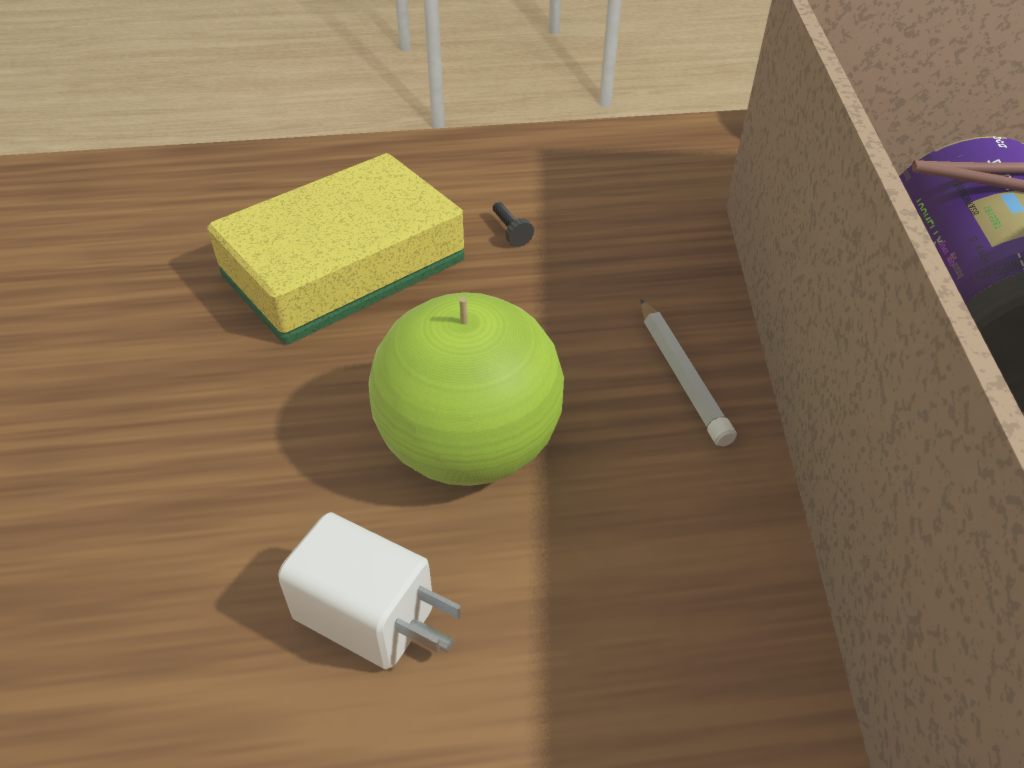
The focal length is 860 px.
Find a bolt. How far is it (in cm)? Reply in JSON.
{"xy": [515, 229], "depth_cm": 42.0}
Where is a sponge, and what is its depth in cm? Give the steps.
Pixel: (337, 245)
Edge pixels: (235, 290), (440, 193)
Size in pixels = sqrt((440 - 235)^2 + (290 - 193)^2) = 227 px
True size: about 10.5 cm
Distance from the camera = focal length * true size / size in pixels = 860 * 10.5 / 227 = 39.8 cm
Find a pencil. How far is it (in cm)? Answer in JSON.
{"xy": [689, 378], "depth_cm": 35.5}
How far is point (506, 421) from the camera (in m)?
0.29
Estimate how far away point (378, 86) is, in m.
1.96
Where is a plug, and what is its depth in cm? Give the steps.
Pixel: (363, 591)
Edge pixels: (292, 552), (453, 640)
Size in pixels = sqrt((453 - 292)^2 + (640 - 552)^2) = 183 px
True size: about 5.8 cm
Distance from the camera = focal length * true size / size in pixels = 860 * 5.8 / 183 = 27.3 cm
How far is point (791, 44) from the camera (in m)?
0.35
